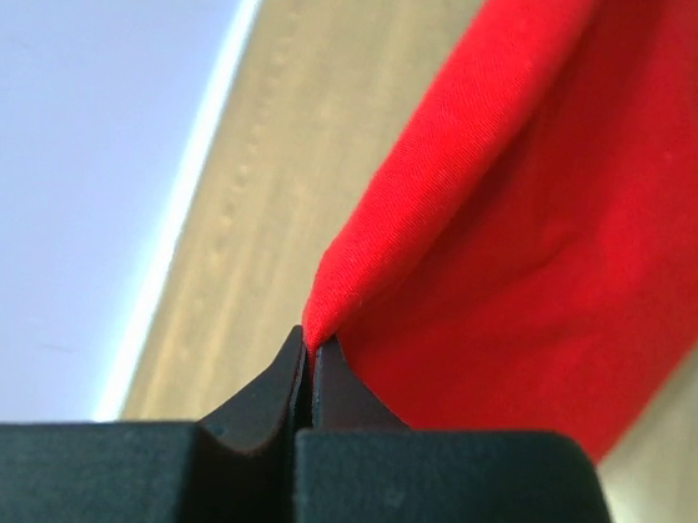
Q: Say the depth of pixel (93,145). [centimeters]
A: approx. 43.7 centimeters
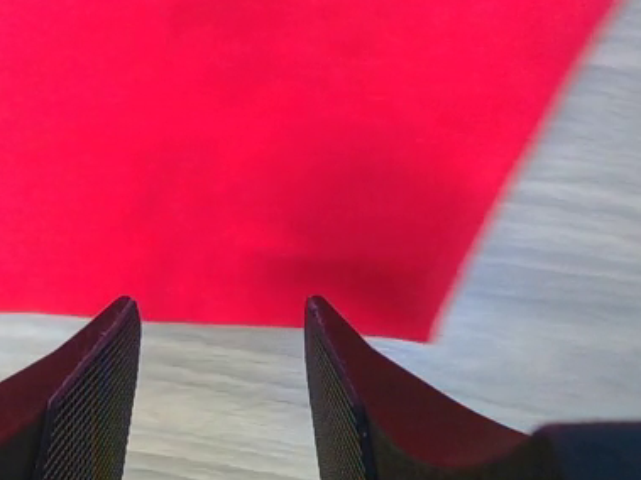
Q: Say the depth of pixel (186,445). [centimeters]
A: approx. 21.9 centimeters
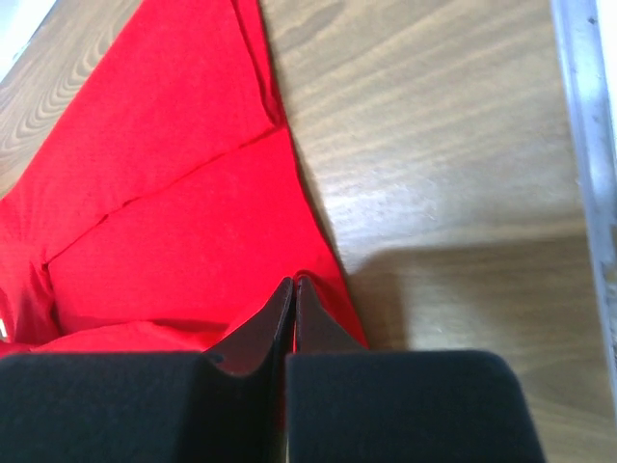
Q: Say the depth of pixel (192,209). [centimeters]
A: approx. 24.4 centimeters
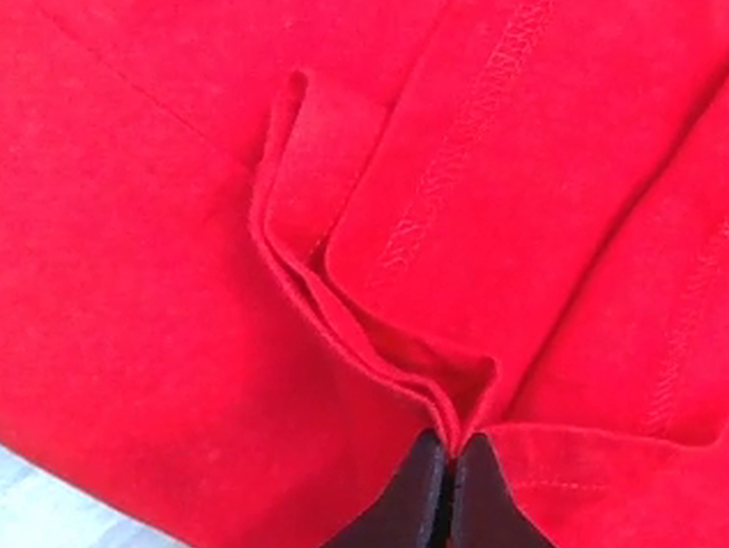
Q: Say the depth of pixel (447,438). [centimeters]
A: approx. 16.4 centimeters
